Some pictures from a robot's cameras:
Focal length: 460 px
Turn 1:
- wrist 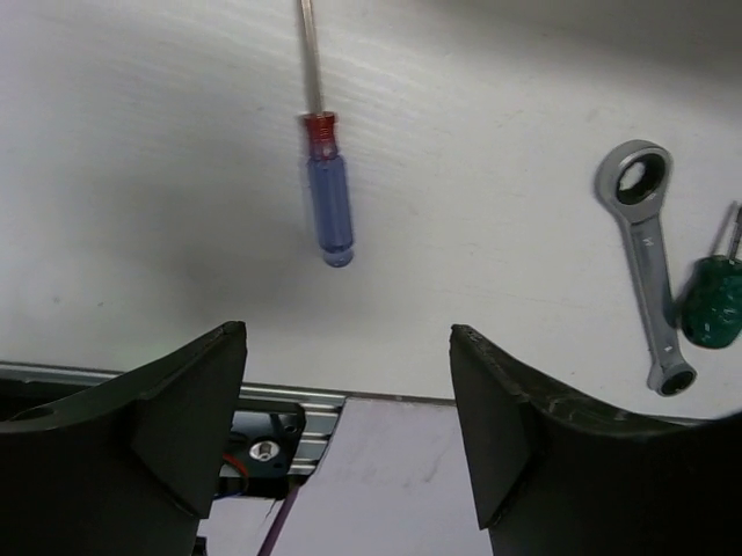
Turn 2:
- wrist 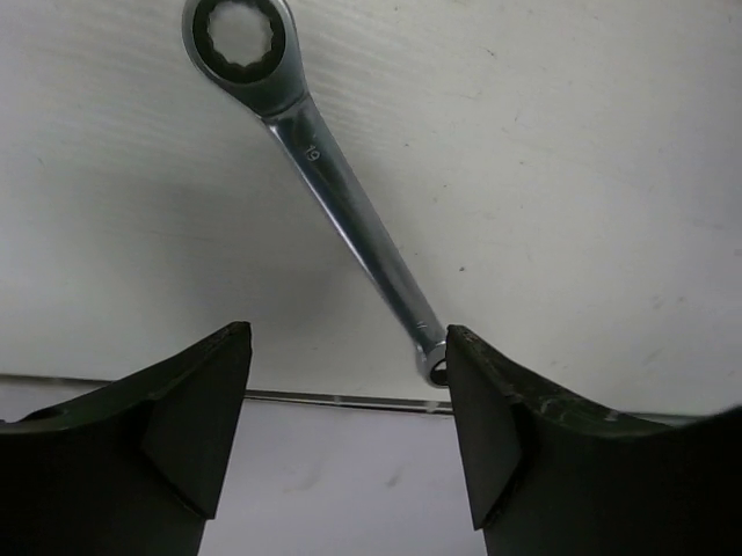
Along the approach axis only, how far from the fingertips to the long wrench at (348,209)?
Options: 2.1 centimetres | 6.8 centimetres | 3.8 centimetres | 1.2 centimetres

6.8 centimetres

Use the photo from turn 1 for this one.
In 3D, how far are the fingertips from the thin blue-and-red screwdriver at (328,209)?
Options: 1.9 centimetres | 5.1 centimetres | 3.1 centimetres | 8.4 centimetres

8.4 centimetres

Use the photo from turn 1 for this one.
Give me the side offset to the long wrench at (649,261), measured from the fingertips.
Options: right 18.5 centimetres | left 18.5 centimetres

right 18.5 centimetres

